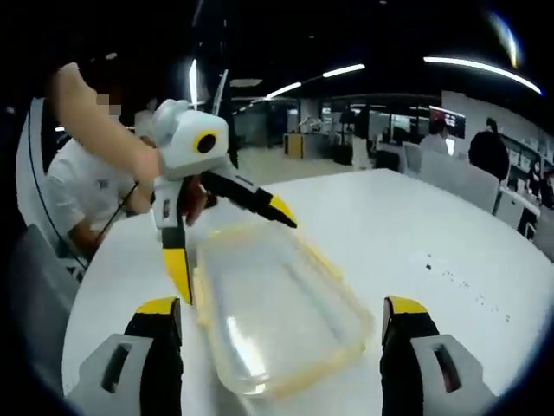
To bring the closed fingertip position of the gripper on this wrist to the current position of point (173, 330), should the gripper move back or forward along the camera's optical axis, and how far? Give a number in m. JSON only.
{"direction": "back", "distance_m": 0.062}

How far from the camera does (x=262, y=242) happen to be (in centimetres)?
31.1

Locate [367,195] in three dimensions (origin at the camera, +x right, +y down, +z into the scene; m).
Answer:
(0.259, -0.052, 0.495)

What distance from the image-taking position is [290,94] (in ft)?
14.795

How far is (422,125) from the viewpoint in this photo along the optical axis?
288.1 cm

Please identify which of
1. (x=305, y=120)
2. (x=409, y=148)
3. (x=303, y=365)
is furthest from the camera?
(x=305, y=120)

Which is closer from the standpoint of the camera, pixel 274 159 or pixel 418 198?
pixel 418 198

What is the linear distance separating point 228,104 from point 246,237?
51.6 cm

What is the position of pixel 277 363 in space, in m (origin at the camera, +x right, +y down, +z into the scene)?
(-0.002, 0.140, 0.128)

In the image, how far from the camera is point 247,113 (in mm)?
4754

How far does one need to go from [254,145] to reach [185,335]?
5.496m

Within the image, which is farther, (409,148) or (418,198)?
(409,148)

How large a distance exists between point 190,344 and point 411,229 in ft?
1.416

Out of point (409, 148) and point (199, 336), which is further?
point (409, 148)

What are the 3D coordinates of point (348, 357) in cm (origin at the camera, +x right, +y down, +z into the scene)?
(6.7, 13.9, 12.6)

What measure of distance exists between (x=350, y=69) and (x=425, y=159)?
12.227 ft

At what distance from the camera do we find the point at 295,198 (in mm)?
487

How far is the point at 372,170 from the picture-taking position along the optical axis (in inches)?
31.18

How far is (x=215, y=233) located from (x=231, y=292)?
15.2 cm

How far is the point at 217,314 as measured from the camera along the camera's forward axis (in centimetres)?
18.0

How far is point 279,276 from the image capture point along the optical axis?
239 millimetres

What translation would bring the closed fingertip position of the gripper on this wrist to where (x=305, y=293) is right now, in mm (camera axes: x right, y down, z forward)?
(20, 43, 82)

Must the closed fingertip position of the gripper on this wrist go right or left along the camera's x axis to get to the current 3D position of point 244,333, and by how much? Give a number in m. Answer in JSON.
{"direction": "left", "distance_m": 0.048}

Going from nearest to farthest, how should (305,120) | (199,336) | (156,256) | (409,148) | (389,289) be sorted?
(199,336) < (389,289) < (156,256) < (409,148) < (305,120)

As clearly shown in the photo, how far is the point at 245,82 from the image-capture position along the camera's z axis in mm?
4185

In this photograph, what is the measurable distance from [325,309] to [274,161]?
4.369 m

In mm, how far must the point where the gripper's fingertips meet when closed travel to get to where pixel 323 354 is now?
86
